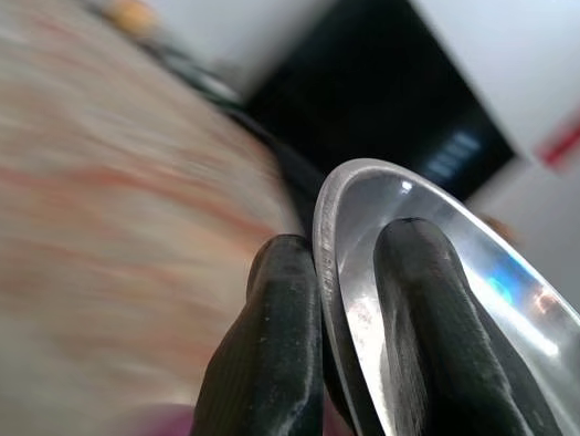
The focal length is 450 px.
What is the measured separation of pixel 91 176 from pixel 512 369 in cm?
39.1

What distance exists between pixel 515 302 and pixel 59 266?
26.7cm

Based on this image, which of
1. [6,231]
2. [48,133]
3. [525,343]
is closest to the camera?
[525,343]

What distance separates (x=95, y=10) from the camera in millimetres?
1217

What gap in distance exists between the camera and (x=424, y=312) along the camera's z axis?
0.065 metres

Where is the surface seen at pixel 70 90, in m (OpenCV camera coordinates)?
(-0.228, -0.133, 0.484)

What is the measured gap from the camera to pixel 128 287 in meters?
0.319

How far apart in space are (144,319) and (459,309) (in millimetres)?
275

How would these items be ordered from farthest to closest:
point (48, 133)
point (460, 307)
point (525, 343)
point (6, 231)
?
point (48, 133) > point (6, 231) > point (525, 343) > point (460, 307)

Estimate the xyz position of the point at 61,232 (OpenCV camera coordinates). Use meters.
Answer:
(-0.156, 0.011, 0.315)

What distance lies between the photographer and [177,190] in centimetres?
47.8

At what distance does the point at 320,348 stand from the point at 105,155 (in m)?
0.417

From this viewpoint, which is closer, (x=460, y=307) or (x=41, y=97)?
(x=460, y=307)

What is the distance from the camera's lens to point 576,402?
0.610ft

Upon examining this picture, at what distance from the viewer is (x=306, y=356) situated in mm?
60

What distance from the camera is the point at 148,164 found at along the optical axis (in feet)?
1.570

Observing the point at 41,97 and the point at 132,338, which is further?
the point at 41,97

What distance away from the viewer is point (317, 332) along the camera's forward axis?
0.214 feet

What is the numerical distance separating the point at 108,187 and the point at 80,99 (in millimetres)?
146

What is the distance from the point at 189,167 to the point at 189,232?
0.454ft

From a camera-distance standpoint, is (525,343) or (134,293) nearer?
(525,343)

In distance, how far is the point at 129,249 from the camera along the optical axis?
1.153ft

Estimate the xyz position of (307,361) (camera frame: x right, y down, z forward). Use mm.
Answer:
(2, 19, 60)
